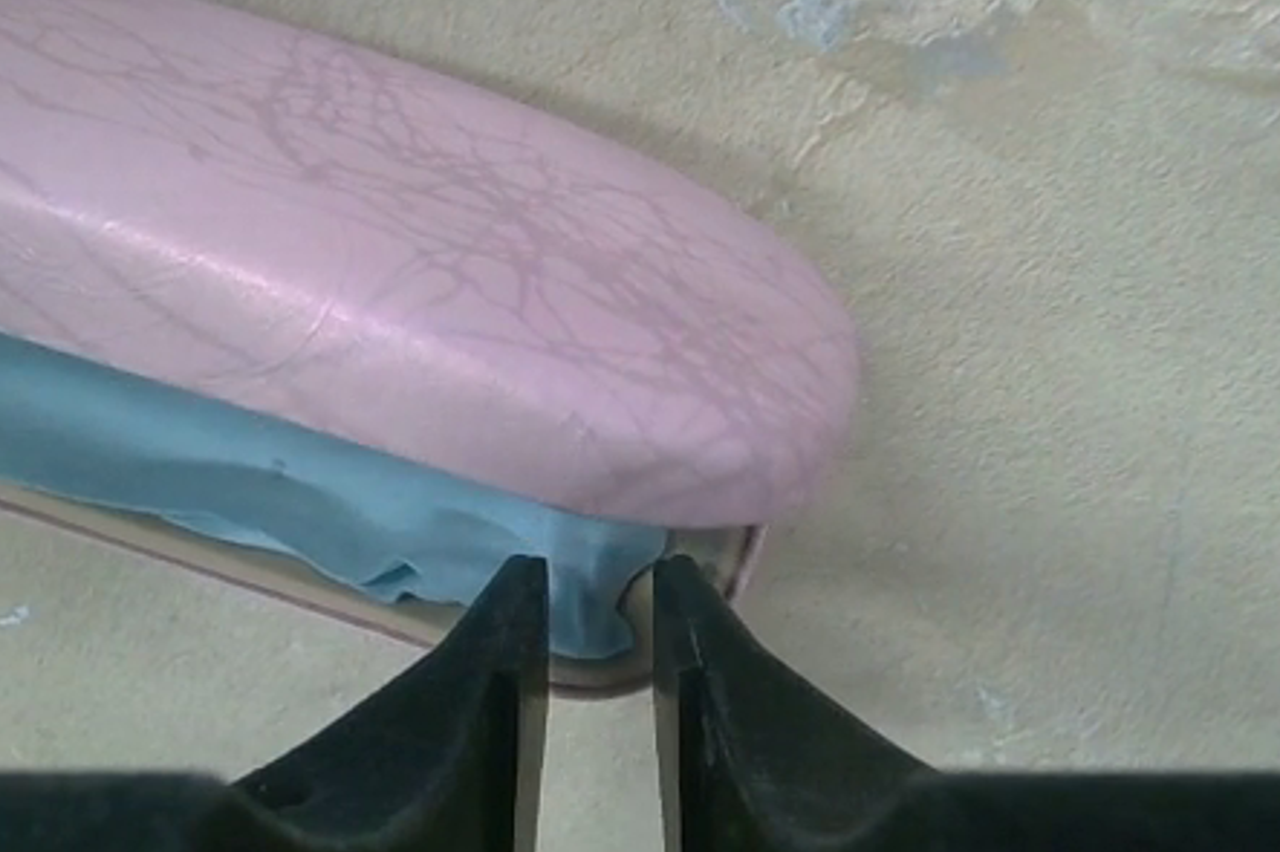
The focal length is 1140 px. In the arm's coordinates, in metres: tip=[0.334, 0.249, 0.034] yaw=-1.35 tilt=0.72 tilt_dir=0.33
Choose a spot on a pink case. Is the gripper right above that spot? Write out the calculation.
Pink case: pixel (252, 212)
Spot straight below the gripper: (604, 568)
Offset right in the image ≈ -0.021 m
Offset up in the image ≈ 0.046 m
Image right, in the arm's axes = (cos(yaw), sin(yaw)) = (cos(-1.35), sin(-1.35)) = (0.219, -0.976)
Image up, in the arm's axes = (-sin(yaw), cos(yaw)) = (0.976, 0.219)
Move = offset right · image right + offset up · image up = -0.021 · (0.219, -0.976) + 0.046 · (0.976, 0.219) = (0.040, 0.031) m
New position = tip + move = (0.334, 0.249) + (0.040, 0.031) = (0.374, 0.280) m
Length of the move = √(0.040² + 0.031²) = 0.051 m
Lined up (within 0.02 m)? 0.051 ≥ 0.02, so no
